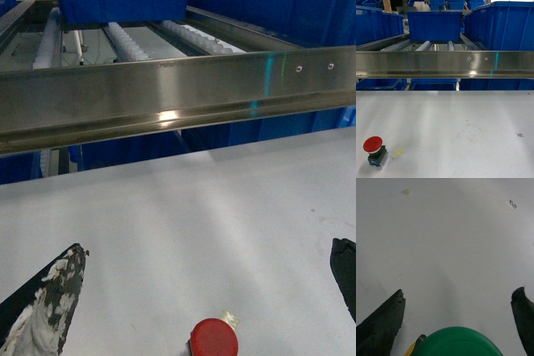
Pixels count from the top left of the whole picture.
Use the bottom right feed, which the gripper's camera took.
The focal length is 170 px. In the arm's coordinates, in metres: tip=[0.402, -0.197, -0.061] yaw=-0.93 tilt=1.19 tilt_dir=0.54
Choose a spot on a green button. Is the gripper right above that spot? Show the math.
Green button: at (456, 342)
Going straight down, the gripper lands at: (439, 316)
Gap right in the picture ≈ -0.006 m (measured in the arm's xy plane; from this camera angle, the point appears right of the landing spot)
Gap up in the picture ≈ -0.029 m
Picture right, in the arm's axes = (cos(yaw), sin(yaw)) = (cos(-0.93), sin(-0.93)) = (0.598, -0.802)
Picture up, in the arm's axes = (-sin(yaw), cos(yaw)) = (0.802, 0.598)
Move = gap right × picture right + gap up × picture up = -0.006 × (0.598, -0.802) + (-0.029) × (0.802, 0.598) = (-0.027, -0.013) m
Target = tip + move = (0.402, -0.197) + (-0.027, -0.013) = (0.375, -0.210) m
Length of the move = √((-0.027)² + (-0.013)²) = 0.030 m
Lined up (within 0.02 m)? 0.030 ≥ 0.02, so no
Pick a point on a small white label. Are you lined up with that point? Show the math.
Small white label: at (511, 203)
Going straight down, the gripper lands at: (439, 316)
Gap right in the picture ≈ 0.109 m
Gap up in the picture ≈ 0.181 m
Picture right, in the arm's axes = (cos(yaw), sin(yaw)) = (cos(-0.93), sin(-0.93)) = (0.598, -0.802)
Picture up, in the arm's axes = (-sin(yaw), cos(yaw)) = (0.802, 0.598)
Move = gap right × picture right + gap up × picture up = 0.109 × (0.598, -0.802) + 0.181 × (0.802, 0.598) = (0.210, 0.021) m
Target = tip + move = (0.402, -0.197) + (0.210, 0.021) = (0.612, -0.176) m
Length of the move = √(0.210² + 0.021²) = 0.211 m
Lined up (within 0.02 m)? 0.211 ≥ 0.02, so no
